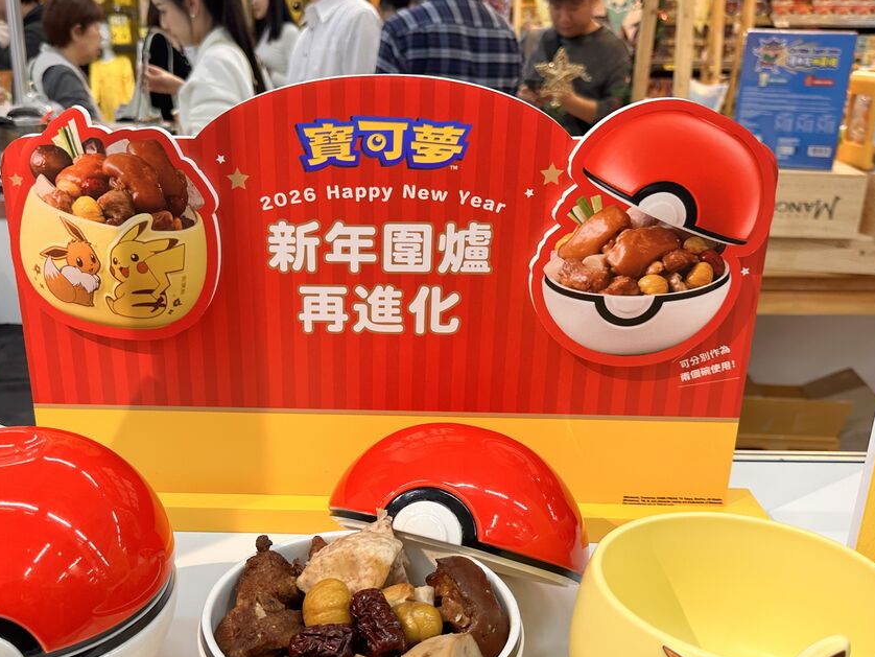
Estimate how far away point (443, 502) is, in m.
0.675
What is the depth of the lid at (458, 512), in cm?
71.9
